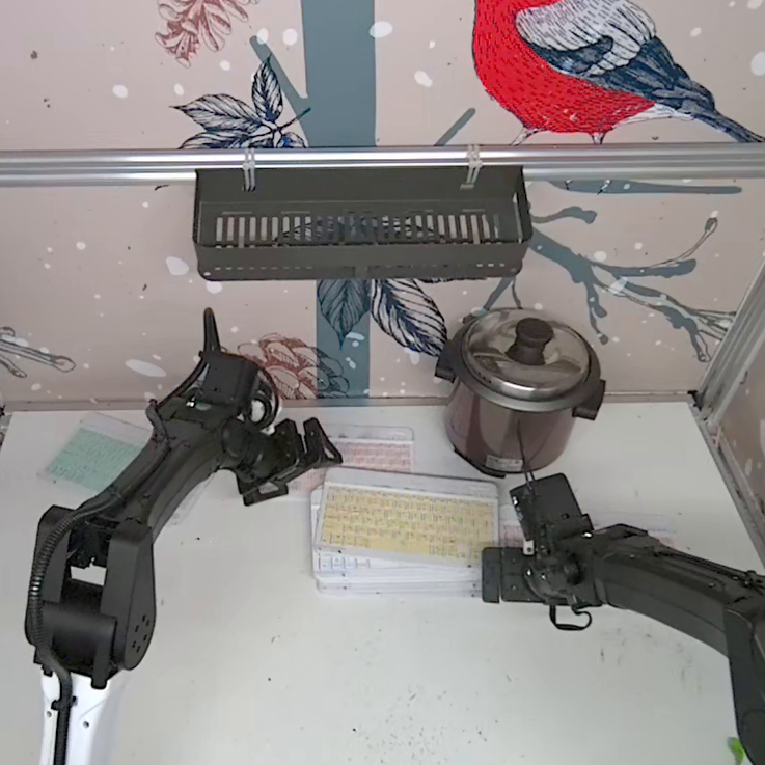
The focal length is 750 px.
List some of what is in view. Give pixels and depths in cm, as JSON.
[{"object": "black hanging basket", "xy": [250, 222], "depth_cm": 95.5}]
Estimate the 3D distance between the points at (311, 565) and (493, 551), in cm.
23.9
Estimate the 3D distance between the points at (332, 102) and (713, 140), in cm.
48.1
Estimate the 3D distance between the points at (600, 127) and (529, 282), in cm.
23.6
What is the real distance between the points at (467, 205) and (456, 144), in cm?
7.9
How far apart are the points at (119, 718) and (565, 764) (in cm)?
51.2
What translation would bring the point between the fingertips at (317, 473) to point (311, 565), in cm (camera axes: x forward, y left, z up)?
-1.2, 0.7, -12.2
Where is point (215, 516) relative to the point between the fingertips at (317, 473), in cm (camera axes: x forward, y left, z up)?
8.7, 14.8, -6.3
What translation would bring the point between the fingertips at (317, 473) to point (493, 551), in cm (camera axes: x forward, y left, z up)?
-9.6, -21.5, -9.4
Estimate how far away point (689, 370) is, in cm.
121.7
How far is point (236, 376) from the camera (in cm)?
85.7
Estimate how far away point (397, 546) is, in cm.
101.3
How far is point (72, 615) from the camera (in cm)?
61.2
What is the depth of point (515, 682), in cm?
92.5
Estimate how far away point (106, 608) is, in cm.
60.7
